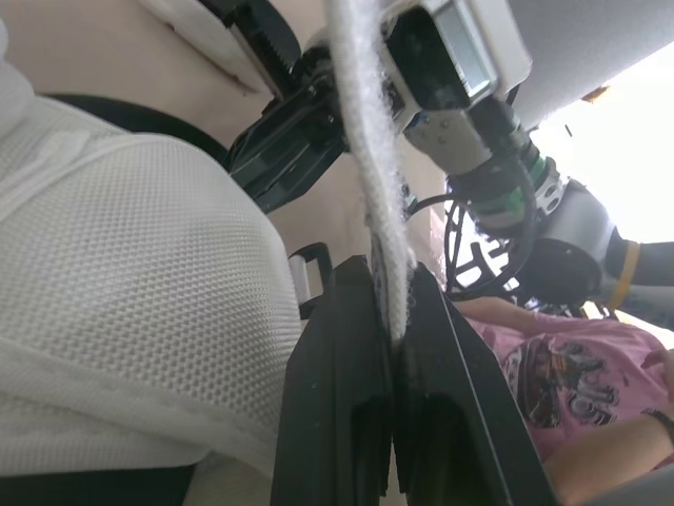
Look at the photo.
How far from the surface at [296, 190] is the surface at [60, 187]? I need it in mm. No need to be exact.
101mm
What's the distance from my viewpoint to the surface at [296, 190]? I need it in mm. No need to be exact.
180mm
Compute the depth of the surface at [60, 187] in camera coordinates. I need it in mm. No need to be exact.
90mm
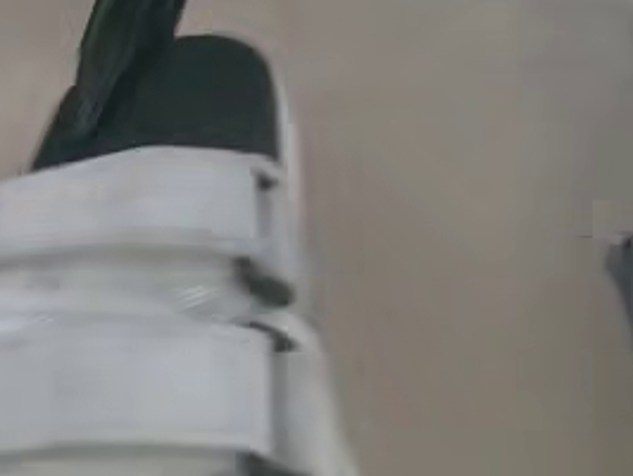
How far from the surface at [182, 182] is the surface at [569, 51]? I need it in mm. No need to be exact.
195mm
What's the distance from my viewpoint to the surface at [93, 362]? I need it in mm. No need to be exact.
179mm
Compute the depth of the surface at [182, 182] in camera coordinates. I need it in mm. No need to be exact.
202mm
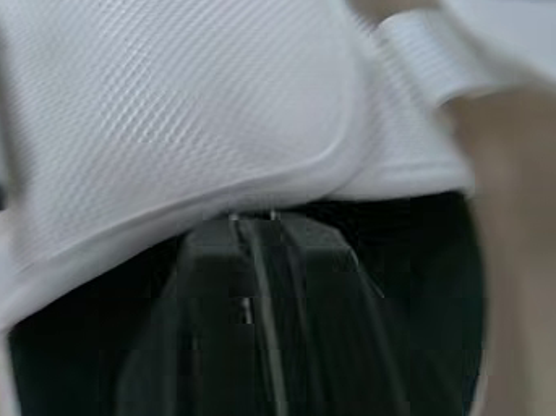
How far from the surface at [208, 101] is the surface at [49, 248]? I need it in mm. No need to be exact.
33mm
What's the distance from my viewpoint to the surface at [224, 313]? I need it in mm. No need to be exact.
66mm
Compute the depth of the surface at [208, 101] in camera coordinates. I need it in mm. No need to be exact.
99mm
